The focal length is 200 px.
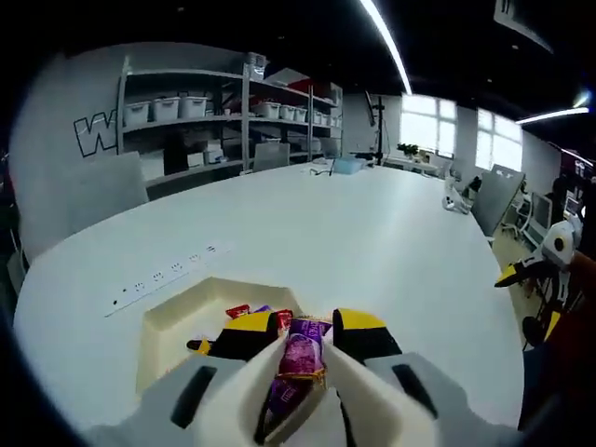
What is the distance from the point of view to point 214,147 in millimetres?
2149

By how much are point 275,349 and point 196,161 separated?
8.139 ft

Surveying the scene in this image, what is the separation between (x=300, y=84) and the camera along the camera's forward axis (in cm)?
327.9

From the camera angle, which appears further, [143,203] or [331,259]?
[143,203]

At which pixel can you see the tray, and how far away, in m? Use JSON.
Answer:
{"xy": [177, 312], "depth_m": 0.193}

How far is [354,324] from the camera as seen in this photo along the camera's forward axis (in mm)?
84

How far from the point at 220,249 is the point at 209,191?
0.506 m

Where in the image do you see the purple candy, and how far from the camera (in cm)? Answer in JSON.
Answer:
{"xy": [296, 361], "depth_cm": 8.5}

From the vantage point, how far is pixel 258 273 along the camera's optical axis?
0.307 metres

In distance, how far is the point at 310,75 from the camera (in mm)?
3415

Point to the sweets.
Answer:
(244, 312)

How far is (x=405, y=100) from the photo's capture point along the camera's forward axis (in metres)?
3.972

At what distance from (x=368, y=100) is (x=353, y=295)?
5.930 ft

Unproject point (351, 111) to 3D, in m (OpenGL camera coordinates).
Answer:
(1.335, 3.077, -4.611)

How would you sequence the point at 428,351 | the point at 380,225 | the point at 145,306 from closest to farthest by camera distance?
the point at 428,351 < the point at 145,306 < the point at 380,225

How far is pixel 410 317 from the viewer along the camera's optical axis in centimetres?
21.6

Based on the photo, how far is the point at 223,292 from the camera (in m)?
0.237

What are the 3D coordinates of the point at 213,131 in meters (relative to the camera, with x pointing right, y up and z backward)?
(-1.245, 1.301, -2.347)

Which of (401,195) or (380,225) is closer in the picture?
(380,225)

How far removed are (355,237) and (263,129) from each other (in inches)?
122.44
